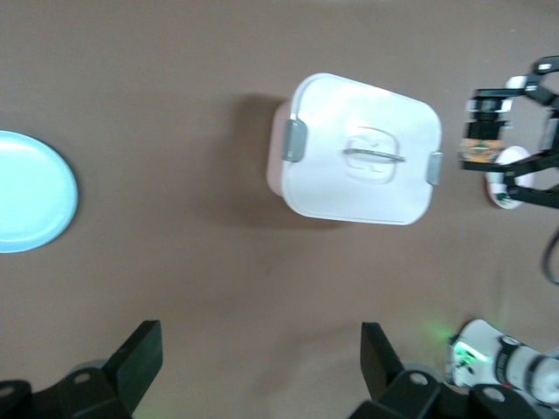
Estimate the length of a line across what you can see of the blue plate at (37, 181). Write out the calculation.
Physical span ≈ 16.5 cm
Edges: (38, 141), (38, 246)
Span in pixels = 246 - 141 = 105 px
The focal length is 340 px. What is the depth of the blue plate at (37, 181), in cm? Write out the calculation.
Depth = focal length × physical span / span in pixels = 340 × 16.5 / 105 = 53.4 cm
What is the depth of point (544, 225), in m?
1.120
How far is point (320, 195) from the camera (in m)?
0.573
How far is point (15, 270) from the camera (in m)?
0.540
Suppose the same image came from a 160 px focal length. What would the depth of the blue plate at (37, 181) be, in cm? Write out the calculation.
Depth = focal length × physical span / span in pixels = 160 × 16.5 / 105 = 25.1 cm
